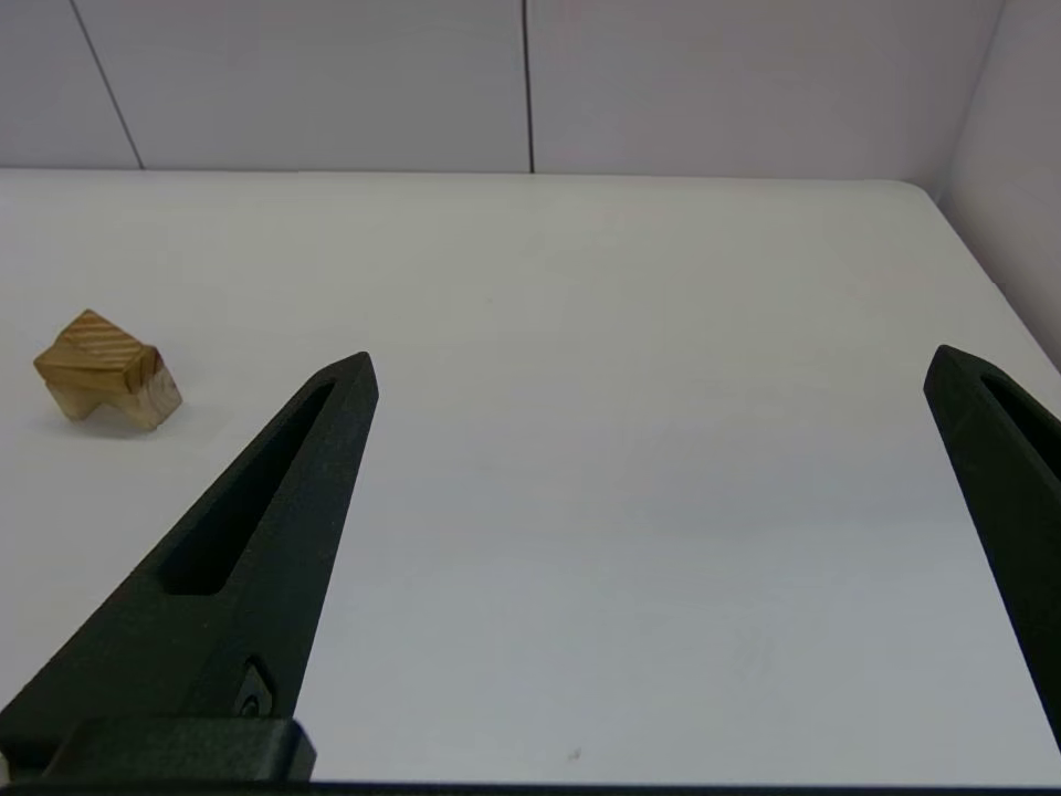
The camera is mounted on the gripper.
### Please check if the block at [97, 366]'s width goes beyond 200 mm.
No.

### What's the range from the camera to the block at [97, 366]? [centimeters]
38.9

